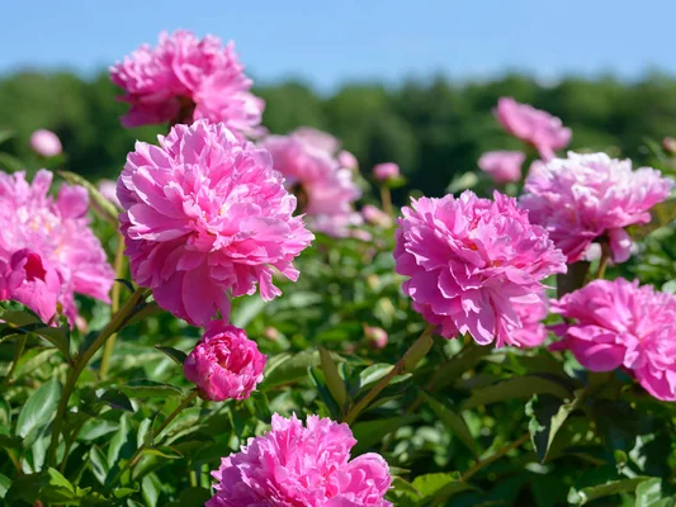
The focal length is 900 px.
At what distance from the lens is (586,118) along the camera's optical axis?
38229mm

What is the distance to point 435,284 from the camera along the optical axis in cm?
92

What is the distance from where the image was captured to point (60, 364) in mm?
1410

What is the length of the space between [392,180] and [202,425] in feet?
4.75

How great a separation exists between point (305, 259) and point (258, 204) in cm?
167

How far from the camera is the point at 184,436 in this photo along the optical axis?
43.6 inches

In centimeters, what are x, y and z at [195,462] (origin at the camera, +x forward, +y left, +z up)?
(114, 18, -26)

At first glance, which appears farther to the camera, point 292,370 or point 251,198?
point 292,370

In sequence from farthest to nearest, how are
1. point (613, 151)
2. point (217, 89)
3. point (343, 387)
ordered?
point (613, 151)
point (217, 89)
point (343, 387)

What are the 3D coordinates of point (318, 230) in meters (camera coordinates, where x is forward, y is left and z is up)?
(2.43, 0.05, 0.06)

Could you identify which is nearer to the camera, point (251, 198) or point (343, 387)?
point (251, 198)

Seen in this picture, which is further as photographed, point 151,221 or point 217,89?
point 217,89

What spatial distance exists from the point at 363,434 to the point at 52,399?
1.33 feet

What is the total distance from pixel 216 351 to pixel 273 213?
15cm

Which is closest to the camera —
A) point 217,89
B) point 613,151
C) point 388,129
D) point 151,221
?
point 151,221

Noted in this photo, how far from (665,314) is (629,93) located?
41071mm

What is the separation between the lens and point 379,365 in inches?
45.0

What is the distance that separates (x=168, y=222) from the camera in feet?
2.73

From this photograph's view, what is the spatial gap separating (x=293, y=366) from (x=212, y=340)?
31 centimetres

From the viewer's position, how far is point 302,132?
2733mm

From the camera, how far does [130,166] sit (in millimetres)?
844

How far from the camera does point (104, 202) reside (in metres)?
1.42

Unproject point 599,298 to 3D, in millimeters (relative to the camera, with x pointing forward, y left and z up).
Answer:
(1124, -327, -56)
